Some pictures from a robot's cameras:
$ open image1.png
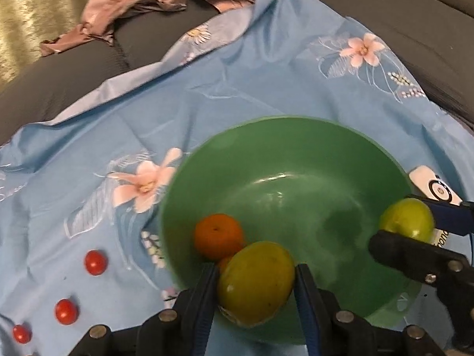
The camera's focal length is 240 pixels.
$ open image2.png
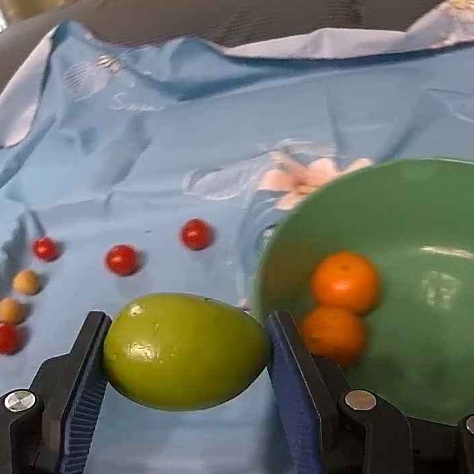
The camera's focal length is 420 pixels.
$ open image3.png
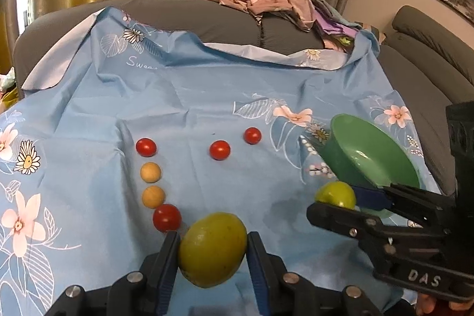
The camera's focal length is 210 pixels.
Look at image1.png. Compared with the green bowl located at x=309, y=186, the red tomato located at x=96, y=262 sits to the left in the photo.
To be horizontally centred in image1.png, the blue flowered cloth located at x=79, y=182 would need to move right.
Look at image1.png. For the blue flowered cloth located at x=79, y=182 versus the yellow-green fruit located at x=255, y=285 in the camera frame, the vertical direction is up.
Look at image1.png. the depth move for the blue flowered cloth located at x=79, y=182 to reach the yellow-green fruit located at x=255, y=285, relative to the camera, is closer
